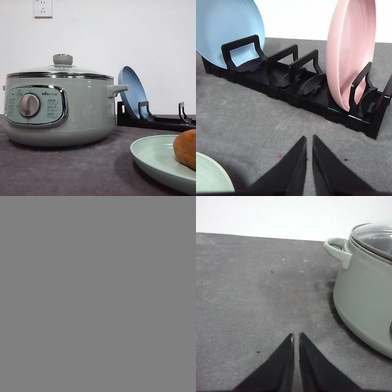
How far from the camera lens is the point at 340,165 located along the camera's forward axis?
0.271 ft

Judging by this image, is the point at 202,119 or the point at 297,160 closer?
the point at 297,160

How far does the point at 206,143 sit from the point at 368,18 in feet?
1.10

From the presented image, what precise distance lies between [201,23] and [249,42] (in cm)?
9.8

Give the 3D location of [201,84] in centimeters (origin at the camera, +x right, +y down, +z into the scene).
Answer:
(-19.3, -2.8, 40.8)

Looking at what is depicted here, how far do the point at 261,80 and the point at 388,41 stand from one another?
502 mm

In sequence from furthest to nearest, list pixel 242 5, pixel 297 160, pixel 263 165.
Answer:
pixel 242 5
pixel 263 165
pixel 297 160

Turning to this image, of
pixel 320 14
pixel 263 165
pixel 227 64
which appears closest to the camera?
pixel 263 165

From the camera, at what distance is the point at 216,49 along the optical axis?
417 millimetres

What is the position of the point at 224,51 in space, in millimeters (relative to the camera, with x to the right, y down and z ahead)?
(-143, -96, 395)

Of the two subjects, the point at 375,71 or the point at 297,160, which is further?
the point at 375,71

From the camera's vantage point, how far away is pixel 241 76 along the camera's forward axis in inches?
15.84

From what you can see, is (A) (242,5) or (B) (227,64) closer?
(B) (227,64)

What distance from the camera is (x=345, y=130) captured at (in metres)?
0.29

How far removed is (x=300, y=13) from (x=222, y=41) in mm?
326

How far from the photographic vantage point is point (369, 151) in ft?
0.85

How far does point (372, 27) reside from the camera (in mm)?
339

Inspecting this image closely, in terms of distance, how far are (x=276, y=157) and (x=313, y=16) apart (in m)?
0.54

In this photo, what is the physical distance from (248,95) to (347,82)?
0.19 metres

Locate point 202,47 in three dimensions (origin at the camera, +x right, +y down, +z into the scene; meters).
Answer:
(-0.183, -0.101, 0.388)

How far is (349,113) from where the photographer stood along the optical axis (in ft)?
0.95

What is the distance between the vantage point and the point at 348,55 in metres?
0.33

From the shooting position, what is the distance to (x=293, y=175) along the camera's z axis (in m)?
0.08
